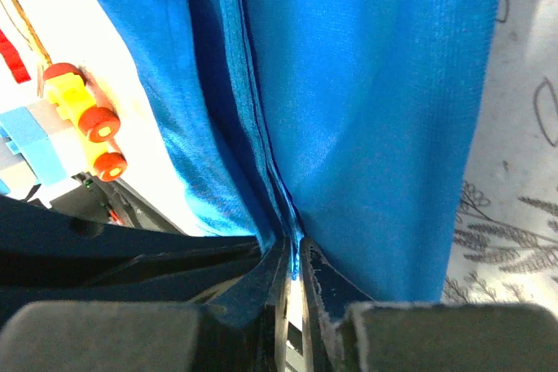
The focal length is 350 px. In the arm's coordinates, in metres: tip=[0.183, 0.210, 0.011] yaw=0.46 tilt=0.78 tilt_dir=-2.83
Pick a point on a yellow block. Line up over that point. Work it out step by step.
Yellow block: pixel (66, 93)
Going straight down, the gripper lands at: (294, 243)
Gap right in the picture ~ -0.212 m
Gap up in the picture ~ 0.001 m
Picture right, in the arm's axes = (cos(yaw), sin(yaw)) = (cos(0.46), sin(0.46)) = (0.896, 0.444)
Picture up, in the arm's axes = (-sin(yaw), cos(yaw)) = (-0.444, 0.896)
Move = gap right * picture right + gap up * picture up = -0.212 * (0.896, 0.444) + 0.001 * (-0.444, 0.896) = (-0.190, -0.093) m
New position = tip + move = (0.183, 0.210) + (-0.190, -0.093) = (-0.007, 0.117) m
Length of the move = sqrt((-0.190)**2 + (-0.093)**2) = 0.212 m
Lined up before moving (within 0.02 m)? 0.212 >= 0.02, so no
